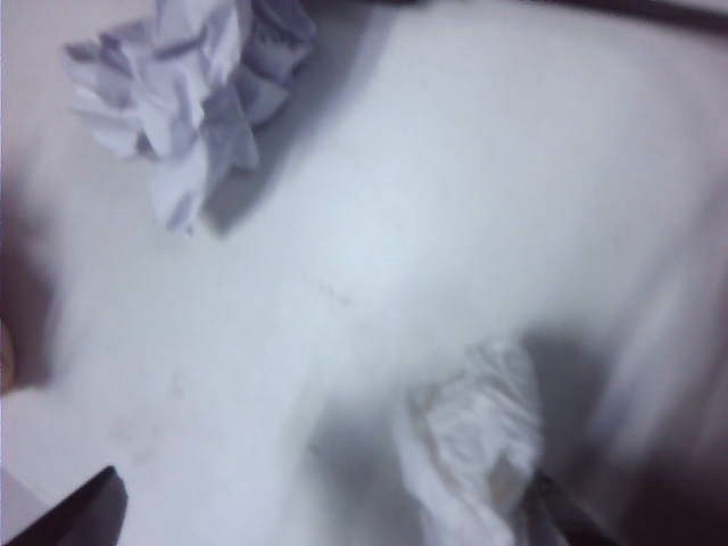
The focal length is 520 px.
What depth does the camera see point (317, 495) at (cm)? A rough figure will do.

14 centimeters

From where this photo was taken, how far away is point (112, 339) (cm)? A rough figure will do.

17 centimeters

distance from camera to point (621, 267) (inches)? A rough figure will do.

5 inches

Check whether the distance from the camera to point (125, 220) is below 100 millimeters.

Nope

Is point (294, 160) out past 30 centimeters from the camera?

Nope

